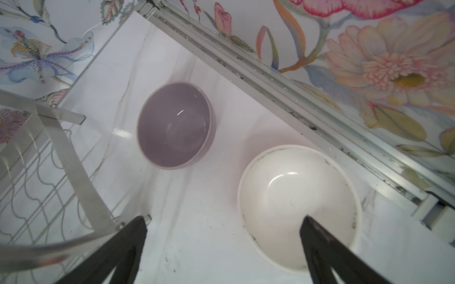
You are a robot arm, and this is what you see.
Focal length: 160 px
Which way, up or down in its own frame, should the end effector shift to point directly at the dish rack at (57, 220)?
down
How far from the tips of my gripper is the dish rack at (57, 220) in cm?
40.1 centimetres
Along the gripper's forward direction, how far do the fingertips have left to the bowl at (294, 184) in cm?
9.1 centimetres
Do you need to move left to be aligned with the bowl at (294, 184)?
no
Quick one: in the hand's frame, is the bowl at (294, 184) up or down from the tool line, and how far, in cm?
5.6 centimetres down
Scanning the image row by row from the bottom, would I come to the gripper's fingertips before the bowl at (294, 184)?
yes
